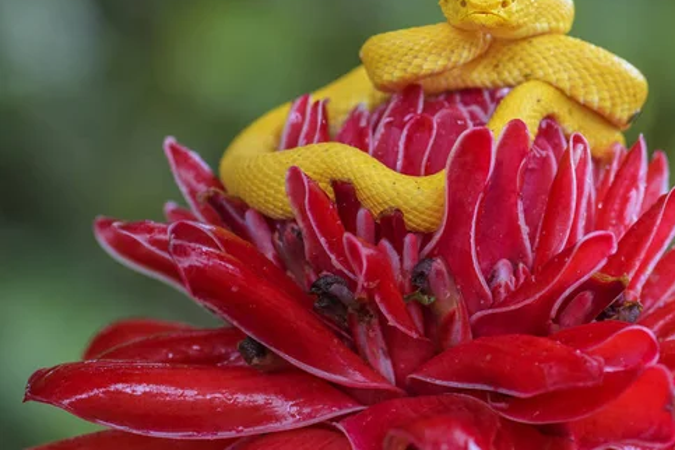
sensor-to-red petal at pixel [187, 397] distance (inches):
11.5
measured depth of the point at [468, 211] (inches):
11.9
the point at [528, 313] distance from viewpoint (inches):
11.9
